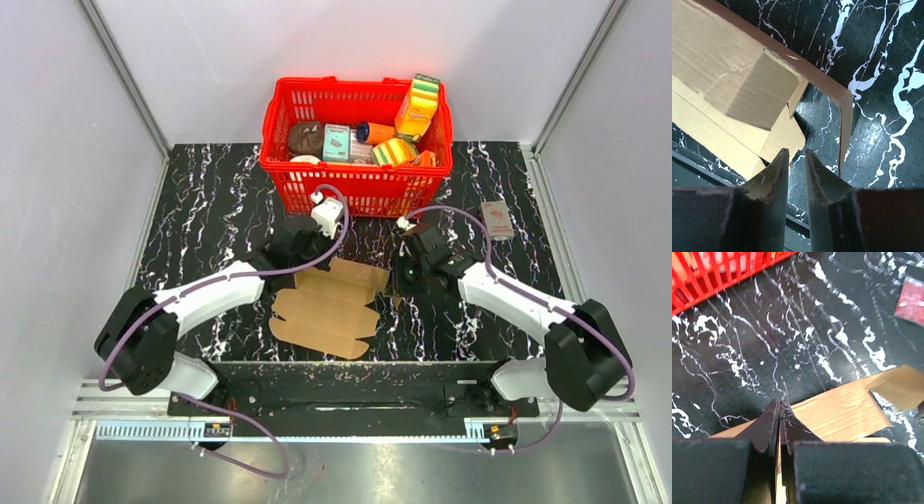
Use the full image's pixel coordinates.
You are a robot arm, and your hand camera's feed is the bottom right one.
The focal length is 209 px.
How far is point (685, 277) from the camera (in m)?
0.225
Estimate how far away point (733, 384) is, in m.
0.277
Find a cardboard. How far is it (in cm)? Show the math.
Pixel: (845, 410)
Edges: (859, 380), (878, 430)
Size in pixels = √((878 − 859)² + (430 − 380)²) = 53 px
True size ≈ 4.9 cm
Depth = focal length × true size ÷ size in pixels = 209 × 4.9 ÷ 53 = 19.3 cm
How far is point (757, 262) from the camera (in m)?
0.277
